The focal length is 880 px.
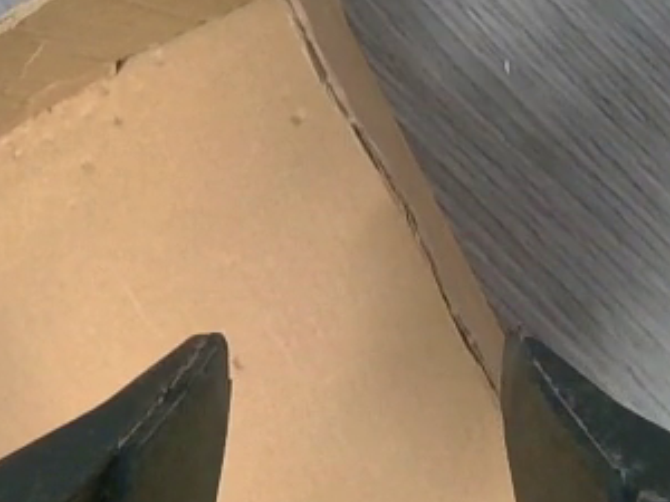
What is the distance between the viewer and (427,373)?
23.0cm

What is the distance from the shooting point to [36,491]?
8.3 centimetres

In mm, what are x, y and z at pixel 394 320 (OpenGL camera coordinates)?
(16, -18, -230)

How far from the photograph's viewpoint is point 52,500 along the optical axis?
7.9 cm

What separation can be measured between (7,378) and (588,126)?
0.596 feet

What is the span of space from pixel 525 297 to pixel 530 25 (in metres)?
0.067

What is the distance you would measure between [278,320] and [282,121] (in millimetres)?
53

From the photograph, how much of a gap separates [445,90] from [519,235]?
0.041m

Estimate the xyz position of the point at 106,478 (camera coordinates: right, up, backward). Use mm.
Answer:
(-22, -22, -87)

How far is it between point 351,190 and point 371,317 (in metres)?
0.034

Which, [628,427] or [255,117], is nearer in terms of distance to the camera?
[628,427]

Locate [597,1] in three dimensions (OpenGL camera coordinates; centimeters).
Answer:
(6.3, 5.9, -20.5)

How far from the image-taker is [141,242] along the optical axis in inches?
9.69

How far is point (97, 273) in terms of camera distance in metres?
0.252

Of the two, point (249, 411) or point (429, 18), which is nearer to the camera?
point (429, 18)

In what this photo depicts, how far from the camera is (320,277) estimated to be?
0.234 meters

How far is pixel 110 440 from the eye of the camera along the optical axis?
98 millimetres

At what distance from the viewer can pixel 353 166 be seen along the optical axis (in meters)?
0.227

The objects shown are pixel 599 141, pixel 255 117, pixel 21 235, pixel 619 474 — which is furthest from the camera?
pixel 21 235

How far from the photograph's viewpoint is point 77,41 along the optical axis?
0.670ft

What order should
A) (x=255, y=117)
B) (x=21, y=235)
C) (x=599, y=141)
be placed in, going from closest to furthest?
(x=599, y=141)
(x=255, y=117)
(x=21, y=235)

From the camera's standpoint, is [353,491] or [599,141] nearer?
[599,141]

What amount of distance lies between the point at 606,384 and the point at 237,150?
0.371 feet
